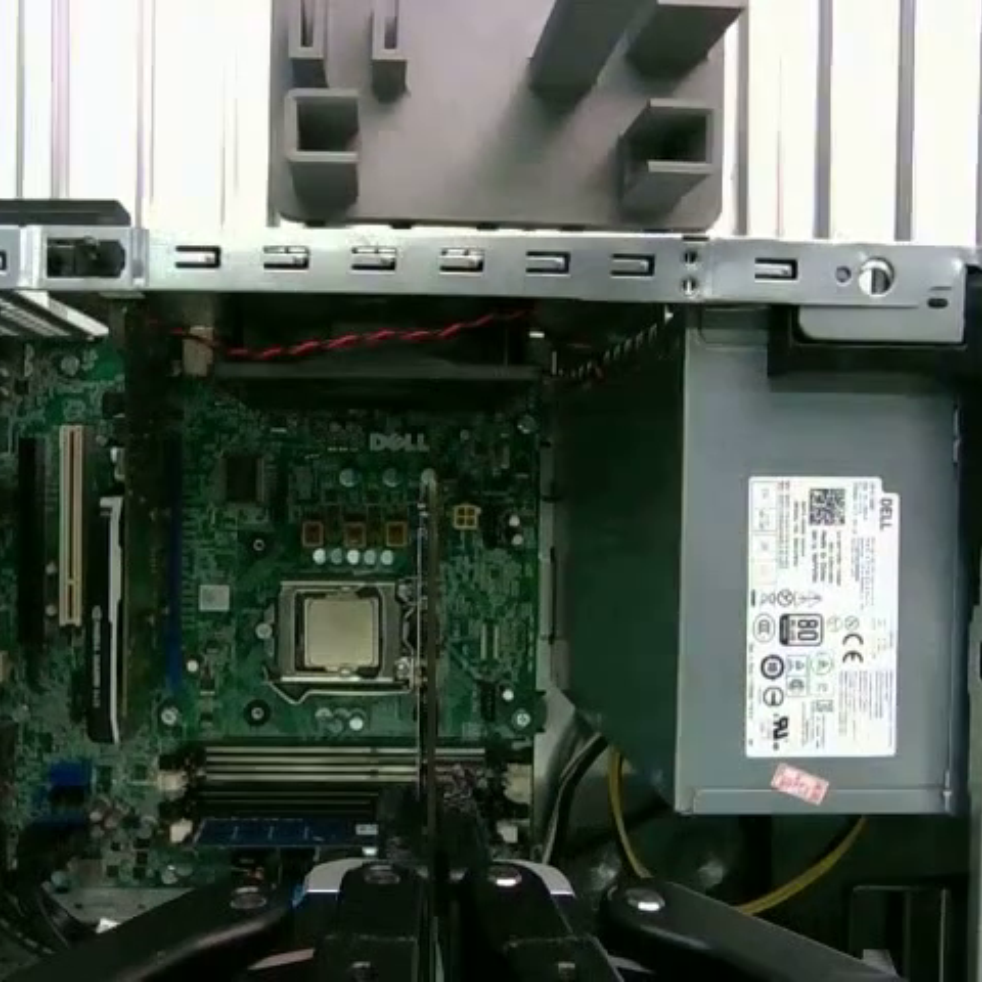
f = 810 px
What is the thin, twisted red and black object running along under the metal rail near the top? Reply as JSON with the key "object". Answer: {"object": "cable"}
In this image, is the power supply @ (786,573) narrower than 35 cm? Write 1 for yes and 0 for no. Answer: 1
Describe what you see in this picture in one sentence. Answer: The inside of an open Dell desktop computer is shown from above, with a green motherboard on the left, a grey power supply with a white label on the right, and black gripper fingers reaching in from the bottom.
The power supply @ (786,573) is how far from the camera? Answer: Roughly 22.3 cm
